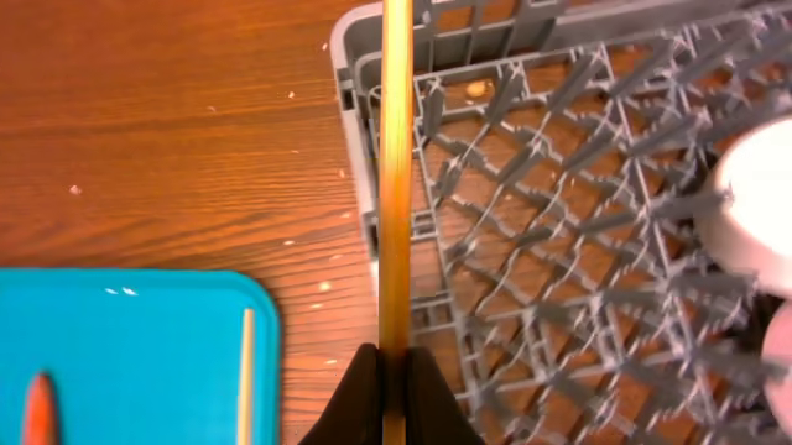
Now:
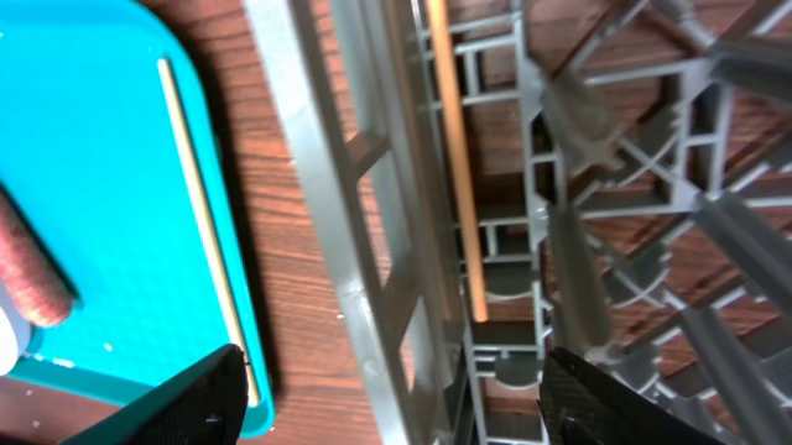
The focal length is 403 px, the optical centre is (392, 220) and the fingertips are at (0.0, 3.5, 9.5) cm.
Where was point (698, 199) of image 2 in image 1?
[546, 375]
